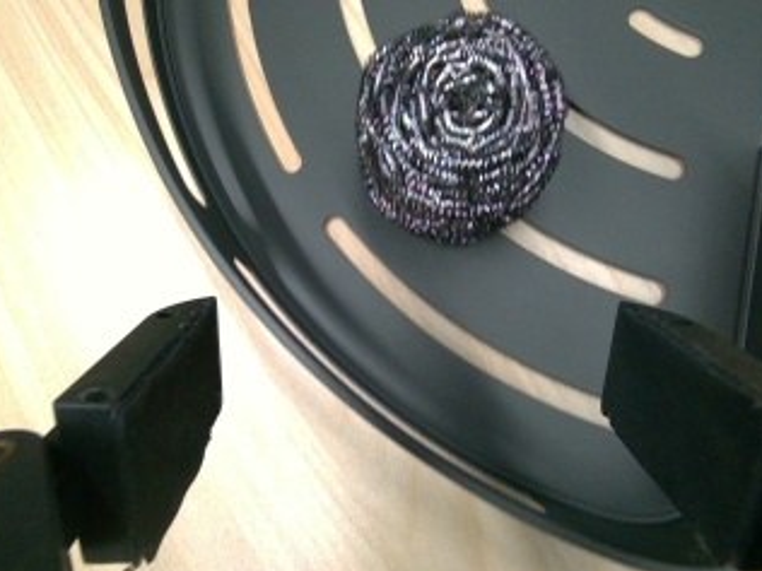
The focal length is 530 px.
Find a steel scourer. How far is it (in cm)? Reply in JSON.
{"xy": [461, 124], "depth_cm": 13.5}
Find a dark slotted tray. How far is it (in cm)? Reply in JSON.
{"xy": [249, 145], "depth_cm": 18.2}
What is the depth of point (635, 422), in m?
0.087
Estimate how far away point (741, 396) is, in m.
0.065
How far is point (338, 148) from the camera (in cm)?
18.0
